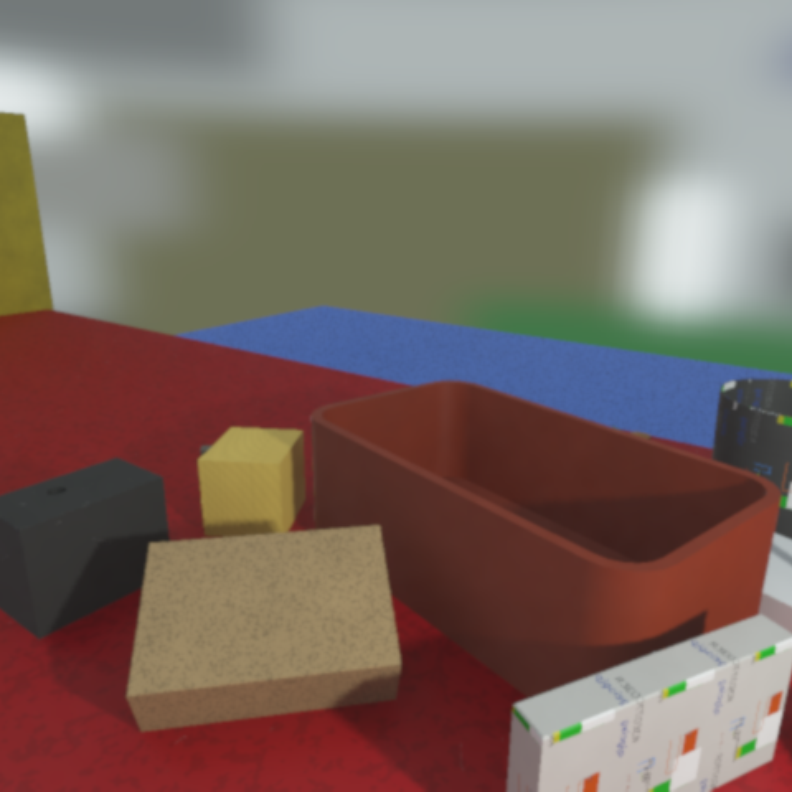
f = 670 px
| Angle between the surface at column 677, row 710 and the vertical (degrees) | 0 degrees |
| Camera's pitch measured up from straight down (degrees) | 73 degrees |
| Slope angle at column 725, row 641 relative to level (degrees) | 0 degrees |
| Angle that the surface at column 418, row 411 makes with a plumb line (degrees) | 0 degrees |
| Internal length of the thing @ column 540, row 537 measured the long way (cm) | 29.5 centimeters |
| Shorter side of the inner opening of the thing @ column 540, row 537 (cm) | 15.7 centimeters |
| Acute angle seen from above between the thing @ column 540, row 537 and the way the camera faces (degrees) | 38 degrees |
